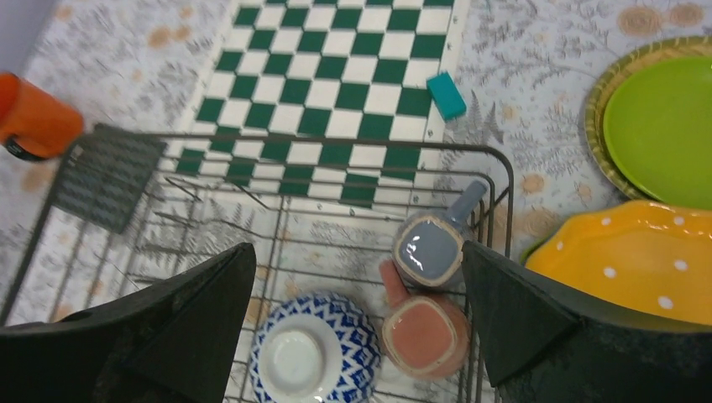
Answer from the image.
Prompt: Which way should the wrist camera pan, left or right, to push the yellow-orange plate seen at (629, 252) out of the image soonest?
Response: left

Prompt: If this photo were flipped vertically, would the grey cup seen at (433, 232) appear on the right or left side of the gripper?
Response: right

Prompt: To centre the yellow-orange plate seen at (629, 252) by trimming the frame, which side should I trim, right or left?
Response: left

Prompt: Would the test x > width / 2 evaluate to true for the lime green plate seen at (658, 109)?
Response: yes

